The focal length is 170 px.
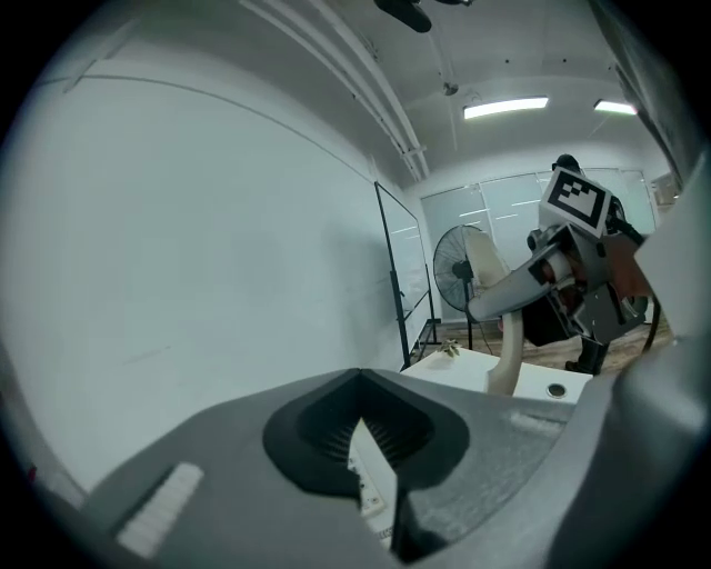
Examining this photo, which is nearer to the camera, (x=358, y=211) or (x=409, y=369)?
(x=409, y=369)

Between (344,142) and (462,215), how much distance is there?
7.067 feet

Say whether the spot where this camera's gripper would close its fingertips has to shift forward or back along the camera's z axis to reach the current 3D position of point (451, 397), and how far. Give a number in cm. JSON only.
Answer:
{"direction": "back", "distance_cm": 4.8}

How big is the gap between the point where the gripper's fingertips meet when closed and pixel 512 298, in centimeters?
13.9

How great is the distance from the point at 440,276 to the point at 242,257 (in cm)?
147.0

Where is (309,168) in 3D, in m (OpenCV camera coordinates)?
(-0.298, -0.739, 0.895)

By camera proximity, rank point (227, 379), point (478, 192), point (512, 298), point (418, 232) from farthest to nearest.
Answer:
1. point (478, 192)
2. point (418, 232)
3. point (227, 379)
4. point (512, 298)

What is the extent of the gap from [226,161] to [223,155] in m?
0.036

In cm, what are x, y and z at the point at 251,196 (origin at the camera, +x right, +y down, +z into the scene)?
(-44.7, -38.5, 59.0)

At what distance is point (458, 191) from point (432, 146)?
997 millimetres

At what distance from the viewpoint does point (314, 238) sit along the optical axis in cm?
88.5

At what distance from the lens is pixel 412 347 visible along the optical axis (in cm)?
200.2

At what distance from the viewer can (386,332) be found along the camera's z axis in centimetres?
145.6

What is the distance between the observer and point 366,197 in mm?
1502

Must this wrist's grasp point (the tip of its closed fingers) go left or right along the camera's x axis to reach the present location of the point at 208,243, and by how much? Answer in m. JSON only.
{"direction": "left", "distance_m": 0.512}

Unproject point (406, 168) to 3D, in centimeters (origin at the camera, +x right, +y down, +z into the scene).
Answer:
(90.9, -222.2, 268.9)

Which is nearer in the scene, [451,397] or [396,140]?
[451,397]

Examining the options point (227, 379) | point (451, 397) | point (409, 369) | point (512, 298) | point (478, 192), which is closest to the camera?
point (451, 397)

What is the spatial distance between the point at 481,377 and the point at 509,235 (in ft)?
9.187

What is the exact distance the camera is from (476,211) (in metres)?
2.266

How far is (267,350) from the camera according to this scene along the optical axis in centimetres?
58.7

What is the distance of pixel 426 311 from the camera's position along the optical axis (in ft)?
9.105

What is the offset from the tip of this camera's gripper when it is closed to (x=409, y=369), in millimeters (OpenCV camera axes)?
(196, 271, 495)

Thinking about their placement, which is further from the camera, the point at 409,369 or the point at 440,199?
the point at 440,199

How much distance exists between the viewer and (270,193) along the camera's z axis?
26.29 inches

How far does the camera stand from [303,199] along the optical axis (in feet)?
2.761

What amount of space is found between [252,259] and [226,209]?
21.9 centimetres
